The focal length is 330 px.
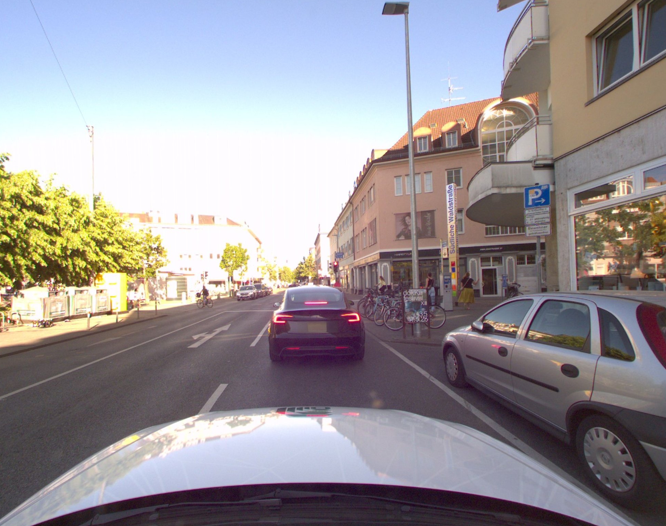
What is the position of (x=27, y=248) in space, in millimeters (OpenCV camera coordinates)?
(-13313, -658, 13152)

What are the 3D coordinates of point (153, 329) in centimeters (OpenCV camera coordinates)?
(-684, 250, 1179)

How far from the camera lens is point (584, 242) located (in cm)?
889

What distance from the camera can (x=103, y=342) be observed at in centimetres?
926

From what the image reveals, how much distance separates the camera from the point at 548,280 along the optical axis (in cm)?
1158

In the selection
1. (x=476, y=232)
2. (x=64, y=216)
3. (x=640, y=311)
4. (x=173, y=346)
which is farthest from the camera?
(x=476, y=232)

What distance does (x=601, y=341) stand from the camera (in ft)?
8.77

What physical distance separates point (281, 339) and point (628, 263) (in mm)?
7743

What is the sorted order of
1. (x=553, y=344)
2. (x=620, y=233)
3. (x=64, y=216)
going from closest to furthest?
(x=553, y=344)
(x=620, y=233)
(x=64, y=216)

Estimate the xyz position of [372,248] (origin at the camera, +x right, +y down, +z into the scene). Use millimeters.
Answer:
(3362, -1224, 30752)

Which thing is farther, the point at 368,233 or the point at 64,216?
the point at 368,233

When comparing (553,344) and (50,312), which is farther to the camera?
(50,312)

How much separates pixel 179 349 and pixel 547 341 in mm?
7157

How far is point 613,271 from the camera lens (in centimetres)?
785

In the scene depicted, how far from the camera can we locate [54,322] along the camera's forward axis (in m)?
13.7

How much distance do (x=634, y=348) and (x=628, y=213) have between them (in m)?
8.64

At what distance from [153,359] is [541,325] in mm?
6620

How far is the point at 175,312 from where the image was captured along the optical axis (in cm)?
2006

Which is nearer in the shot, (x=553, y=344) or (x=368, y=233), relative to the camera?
(x=553, y=344)

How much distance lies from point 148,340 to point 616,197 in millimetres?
12043

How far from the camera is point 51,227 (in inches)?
555

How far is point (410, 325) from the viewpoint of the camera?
9260 mm

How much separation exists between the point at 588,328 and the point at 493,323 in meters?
1.22
